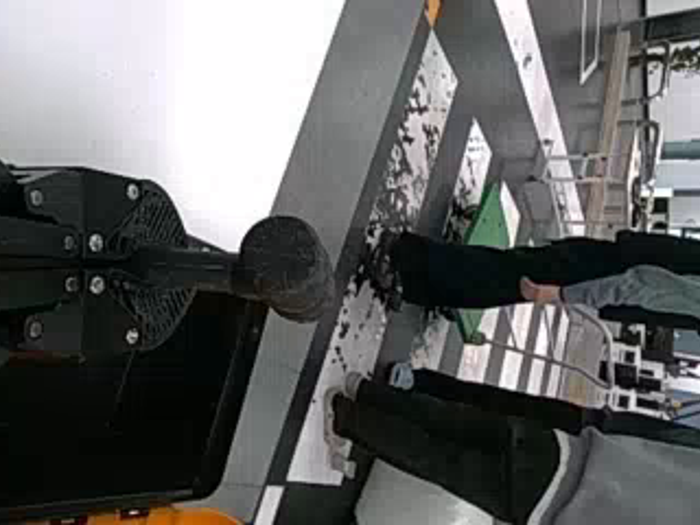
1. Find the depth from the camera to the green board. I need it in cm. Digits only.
289.3
